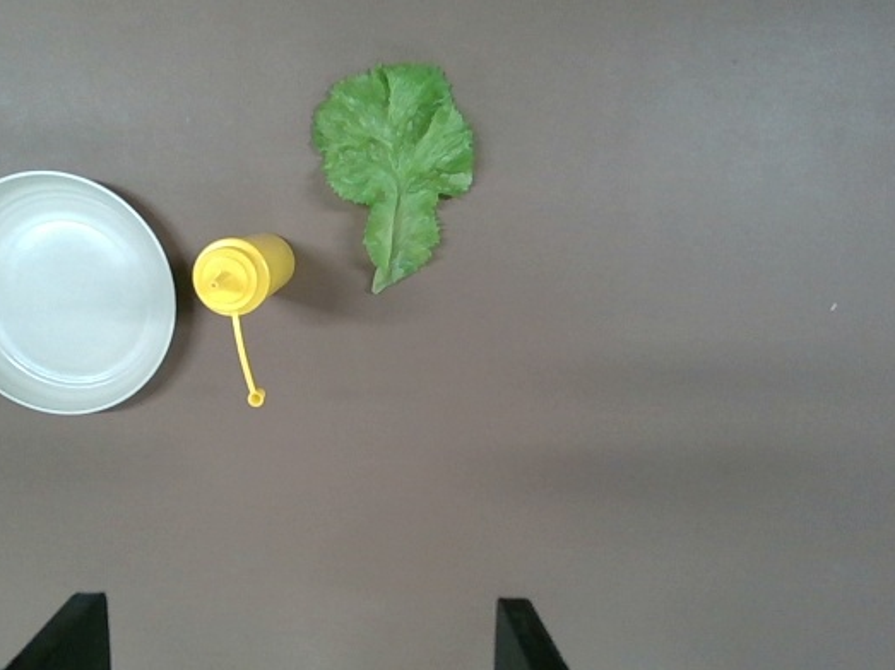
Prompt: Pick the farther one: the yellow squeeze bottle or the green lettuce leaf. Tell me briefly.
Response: My answer is the green lettuce leaf.

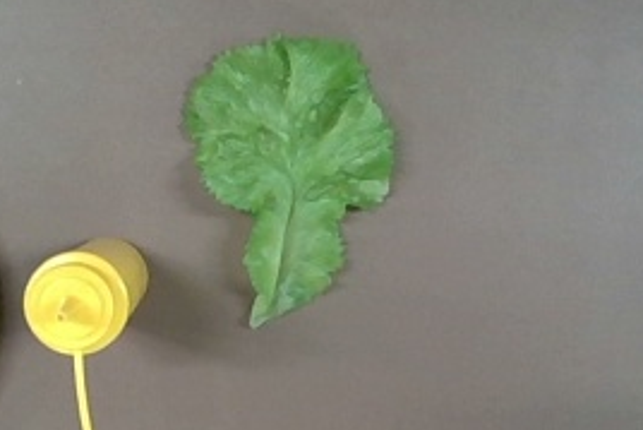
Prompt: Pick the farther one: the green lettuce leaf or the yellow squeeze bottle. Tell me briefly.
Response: My answer is the green lettuce leaf.

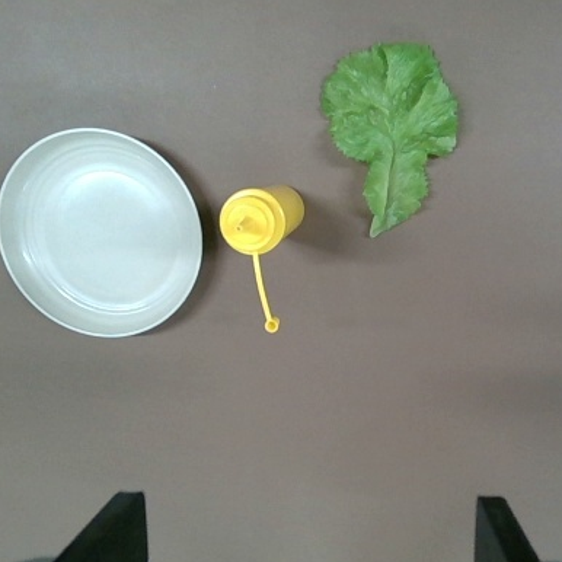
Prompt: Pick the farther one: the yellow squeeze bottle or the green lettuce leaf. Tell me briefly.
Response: My answer is the green lettuce leaf.

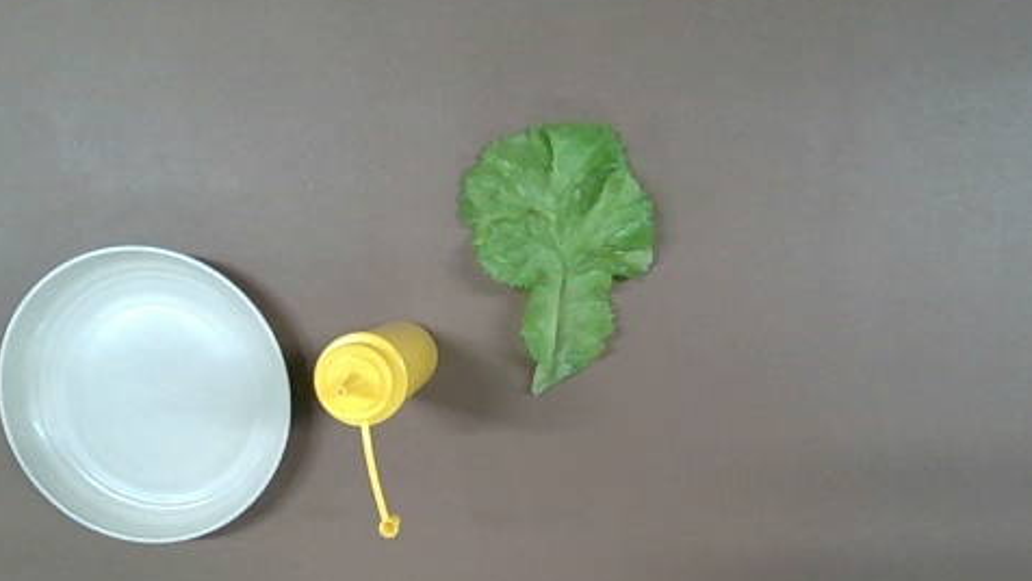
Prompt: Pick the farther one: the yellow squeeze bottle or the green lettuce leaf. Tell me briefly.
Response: My answer is the green lettuce leaf.

